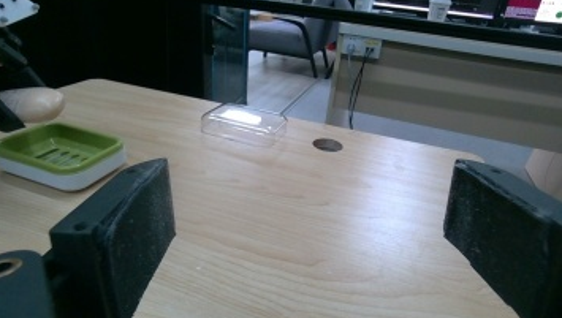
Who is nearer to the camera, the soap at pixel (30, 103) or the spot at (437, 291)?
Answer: spot at (437, 291)
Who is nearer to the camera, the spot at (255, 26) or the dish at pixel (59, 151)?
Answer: dish at pixel (59, 151)
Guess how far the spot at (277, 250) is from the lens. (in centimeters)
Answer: 32.8
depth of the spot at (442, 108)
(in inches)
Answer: 53.9
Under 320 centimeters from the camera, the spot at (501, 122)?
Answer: yes
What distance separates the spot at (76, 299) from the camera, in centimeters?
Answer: 6.8
